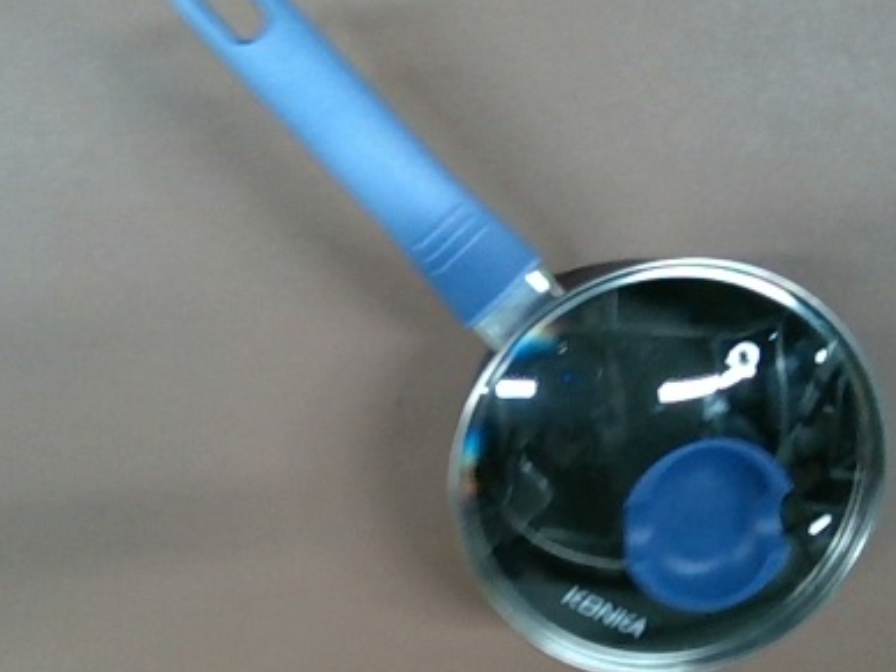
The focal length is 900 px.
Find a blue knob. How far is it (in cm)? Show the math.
Location: (702, 522)
Endpoints: (707, 439), (707, 612)
Size in the image = 612 - 439 = 173 px
Physical size ≈ 6.0 cm
Depth = focal length · physical size / size in the image = 900 · 6.0 / 173 = 31.2 cm
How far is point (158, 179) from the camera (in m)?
0.398
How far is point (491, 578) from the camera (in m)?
0.352
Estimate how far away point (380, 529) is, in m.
0.439
